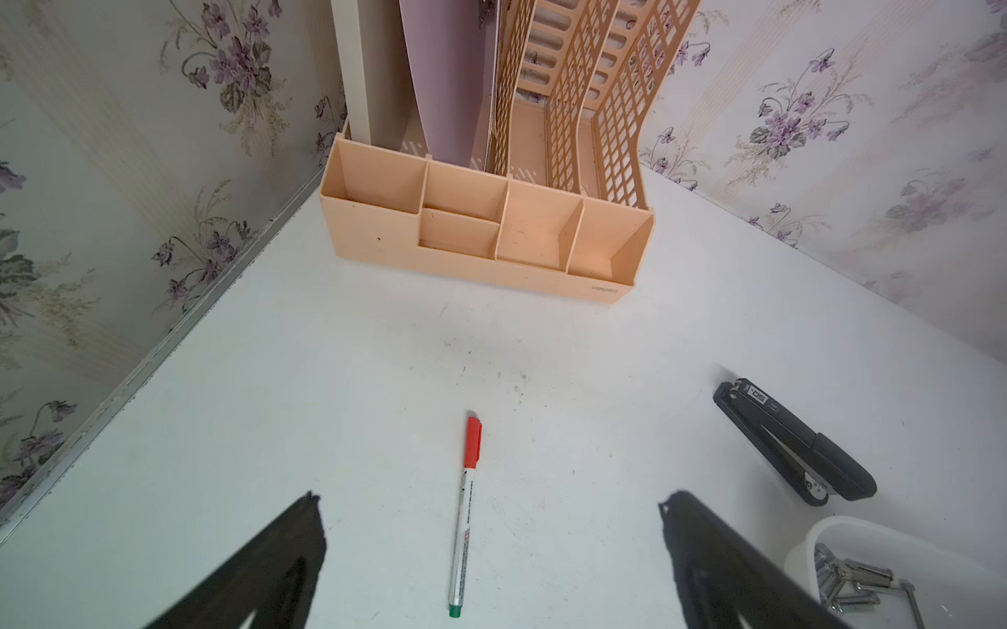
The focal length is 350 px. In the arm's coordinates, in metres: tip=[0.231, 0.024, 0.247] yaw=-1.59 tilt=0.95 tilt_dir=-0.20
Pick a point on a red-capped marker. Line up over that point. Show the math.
Red-capped marker: at (473, 442)
Going straight down, the gripper lands at: (428, 501)
Gap right in the image ≈ 0.037 m
Gap up in the image ≈ 0.046 m
Image right, in the arm's axes = (cos(yaw), sin(yaw)) = (cos(-1.59), sin(-1.59)) = (-0.019, -1.000)
Image up, in the arm's axes = (-sin(yaw), cos(yaw)) = (1.000, -0.019)
Move = gap right × image right + gap up × image up = 0.037 × (-0.019, -1.000) + 0.046 × (1.000, -0.019) = (0.045, -0.038) m
Goal = tip + move = (0.231, 0.024) + (0.045, -0.038) = (0.276, -0.014) m
Distance to move = √(0.045² + (-0.038)²) = 0.059 m
Lined up to begin with (within 0.02 m)? 0.059 ≥ 0.02, so no
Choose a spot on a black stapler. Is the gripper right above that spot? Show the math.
Black stapler: at (813, 464)
Going straight down, the gripper lands at: (428, 501)
Gap right in the image ≈ 0.397 m
Gap up in the image ≈ 0.033 m
Image right, in the arm's axes = (cos(yaw), sin(yaw)) = (cos(-1.59), sin(-1.59)) = (-0.019, -1.000)
Image up, in the arm's axes = (-sin(yaw), cos(yaw)) = (1.000, -0.019)
Move = gap right × image right + gap up × image up = 0.397 × (-0.019, -1.000) + 0.033 × (1.000, -0.019) = (0.025, -0.398) m
Goal = tip + move = (0.231, 0.024) + (0.025, -0.398) = (0.256, -0.374) m
Distance to move = √(0.025² + (-0.398)²) = 0.399 m
Lined up (within 0.02 m)? 0.399 ≥ 0.02, so no
